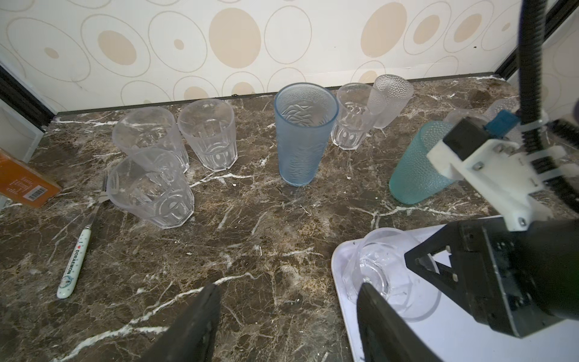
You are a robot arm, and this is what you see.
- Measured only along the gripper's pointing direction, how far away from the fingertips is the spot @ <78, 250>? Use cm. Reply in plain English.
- Approximately 15.1 centimetres.
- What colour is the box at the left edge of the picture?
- The box at the left edge is orange.
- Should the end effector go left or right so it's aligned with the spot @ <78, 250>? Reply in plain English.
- I'd say left.
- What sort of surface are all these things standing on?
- A dark, marble-patterned countertop
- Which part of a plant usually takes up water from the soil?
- The roots usually take up water from the soil.
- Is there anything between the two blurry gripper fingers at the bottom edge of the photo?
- No, nothing is being held there
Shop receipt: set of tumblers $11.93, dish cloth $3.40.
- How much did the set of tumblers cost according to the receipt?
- The set of tumblers cost $11.93.
